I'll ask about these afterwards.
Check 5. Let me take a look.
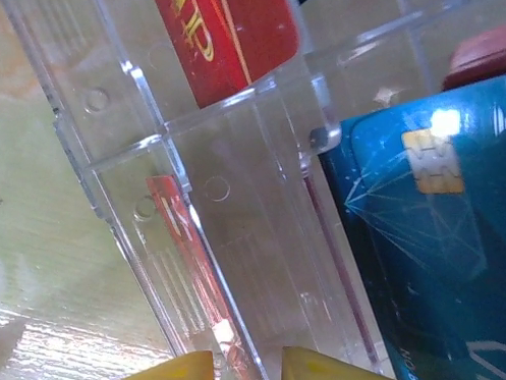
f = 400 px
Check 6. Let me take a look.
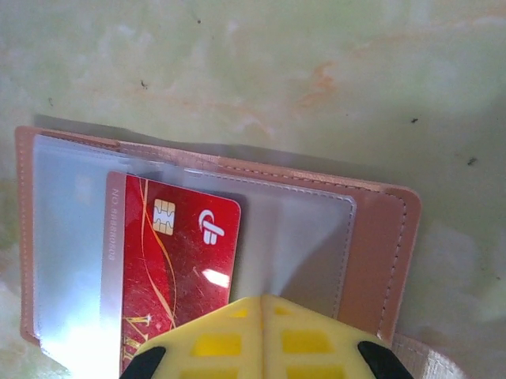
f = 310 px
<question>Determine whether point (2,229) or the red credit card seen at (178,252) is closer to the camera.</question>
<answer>The red credit card seen at (178,252)</answer>
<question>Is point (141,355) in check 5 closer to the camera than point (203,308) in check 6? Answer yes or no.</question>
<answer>No</answer>
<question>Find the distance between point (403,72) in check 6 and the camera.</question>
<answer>8.0cm</answer>
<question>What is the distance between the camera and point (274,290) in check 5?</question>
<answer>13.8cm</answer>
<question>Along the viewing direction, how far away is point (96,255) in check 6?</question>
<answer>12.5cm</answer>
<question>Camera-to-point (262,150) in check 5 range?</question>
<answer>13.2cm</answer>
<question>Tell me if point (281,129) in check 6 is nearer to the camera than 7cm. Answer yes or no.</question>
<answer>No</answer>
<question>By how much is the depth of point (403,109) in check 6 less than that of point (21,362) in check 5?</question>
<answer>5.0cm</answer>
